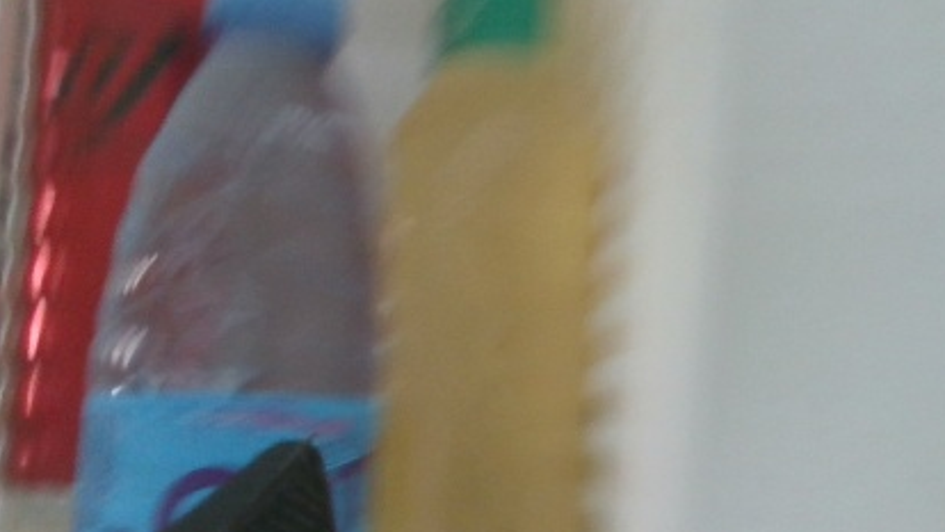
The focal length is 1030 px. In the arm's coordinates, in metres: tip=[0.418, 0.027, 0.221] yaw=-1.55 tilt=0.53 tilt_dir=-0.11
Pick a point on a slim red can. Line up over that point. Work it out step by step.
Slim red can: at (99, 179)
Spot straight below the gripper: (593, 444)
Error right in the image ≈ -0.132 m
Error up in the image ≈ 0.078 m
Image right, in the arm's axes = (cos(yaw), sin(yaw)) = (cos(-1.55), sin(-1.55)) = (0.021, -1.000)
Image up, in the arm's axes = (-sin(yaw), cos(yaw)) = (1.000, 0.021)
Move = error right × image right + error up × image up = -0.132 × (0.021, -1.000) + 0.078 × (1.000, 0.021) = (0.075, 0.134) m
Goal = tip + move = (0.418, 0.027) + (0.075, 0.134) = (0.493, 0.161) m
Length of the move = √(0.075² + 0.134²) = 0.154 m
Already lined up (within 0.02 m)? 0.154 ≥ 0.02, so no
